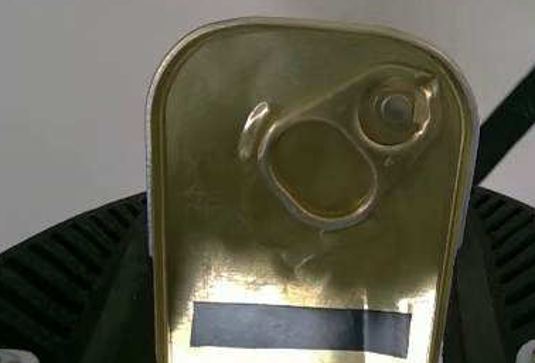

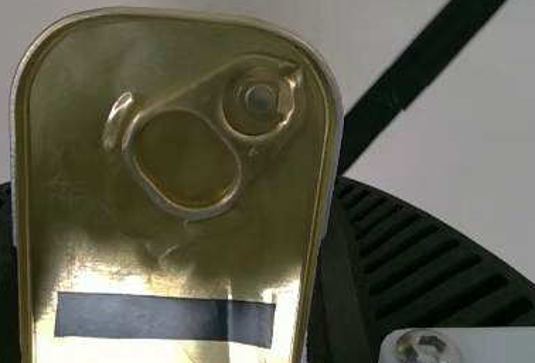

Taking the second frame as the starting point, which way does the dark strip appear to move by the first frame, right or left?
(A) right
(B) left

(A) right

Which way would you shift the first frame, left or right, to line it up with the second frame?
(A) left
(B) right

(A) left

